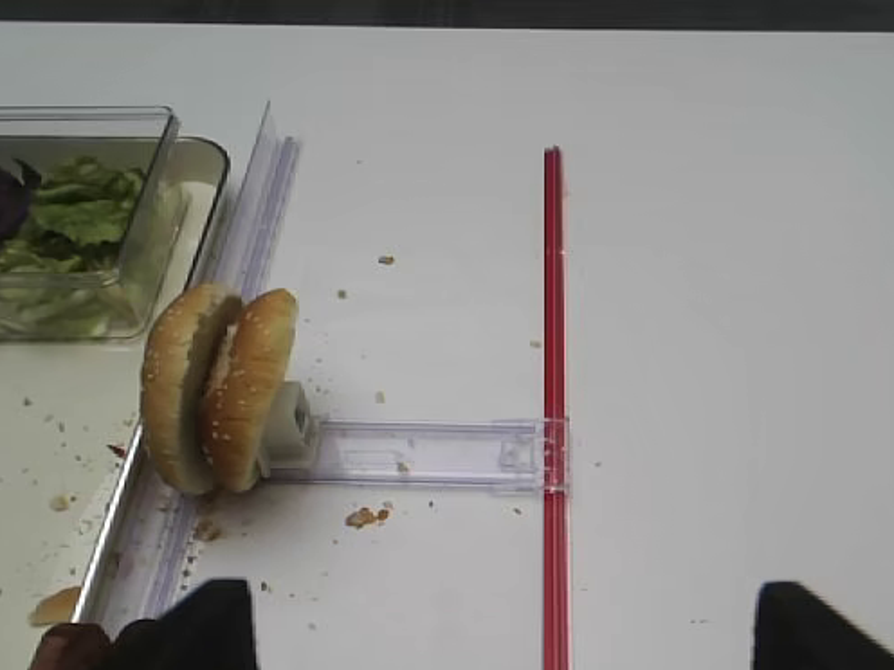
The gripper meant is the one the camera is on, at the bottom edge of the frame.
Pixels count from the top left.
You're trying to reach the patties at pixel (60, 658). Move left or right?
Easy: left.
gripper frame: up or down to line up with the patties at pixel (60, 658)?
Move the gripper down.
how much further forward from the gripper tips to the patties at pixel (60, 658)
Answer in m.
0.146 metres along the approach axis.
